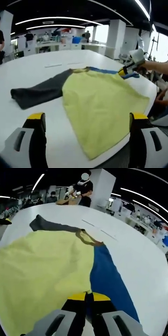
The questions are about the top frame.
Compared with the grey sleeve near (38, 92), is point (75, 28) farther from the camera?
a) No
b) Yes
b
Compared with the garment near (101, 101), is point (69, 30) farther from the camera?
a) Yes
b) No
a
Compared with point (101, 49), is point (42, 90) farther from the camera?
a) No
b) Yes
a
